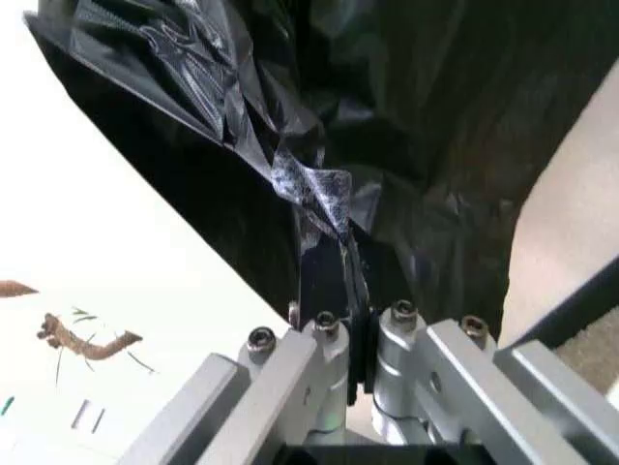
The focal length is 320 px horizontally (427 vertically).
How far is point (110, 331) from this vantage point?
1.088 meters

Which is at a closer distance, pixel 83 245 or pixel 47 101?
pixel 47 101

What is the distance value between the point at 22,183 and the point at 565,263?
0.784 metres

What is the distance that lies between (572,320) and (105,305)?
0.794 metres

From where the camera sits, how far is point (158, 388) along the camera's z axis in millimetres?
1172

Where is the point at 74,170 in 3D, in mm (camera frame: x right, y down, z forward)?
(-338, -67, 447)

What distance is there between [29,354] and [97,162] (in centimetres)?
98.2

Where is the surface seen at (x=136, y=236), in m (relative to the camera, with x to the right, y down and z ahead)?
(-0.275, 0.005, 0.498)

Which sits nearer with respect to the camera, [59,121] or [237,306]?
[59,121]

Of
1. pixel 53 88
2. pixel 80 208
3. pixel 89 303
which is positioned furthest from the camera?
pixel 89 303

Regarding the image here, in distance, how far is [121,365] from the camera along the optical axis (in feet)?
3.813

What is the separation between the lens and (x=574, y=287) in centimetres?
42.7

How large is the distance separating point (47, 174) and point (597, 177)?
0.716m

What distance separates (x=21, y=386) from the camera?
3.345ft

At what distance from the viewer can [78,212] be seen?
0.488m

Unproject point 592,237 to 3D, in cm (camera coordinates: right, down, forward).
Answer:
(35.2, 0.5, 38.6)

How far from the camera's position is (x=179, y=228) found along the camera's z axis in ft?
1.556

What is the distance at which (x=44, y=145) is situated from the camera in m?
0.431

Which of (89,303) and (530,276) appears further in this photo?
(89,303)

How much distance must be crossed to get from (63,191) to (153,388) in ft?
2.880

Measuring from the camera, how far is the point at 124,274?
55.2 cm

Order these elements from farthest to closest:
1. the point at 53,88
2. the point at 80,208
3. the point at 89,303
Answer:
the point at 89,303 → the point at 80,208 → the point at 53,88

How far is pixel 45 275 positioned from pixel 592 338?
2.976 ft
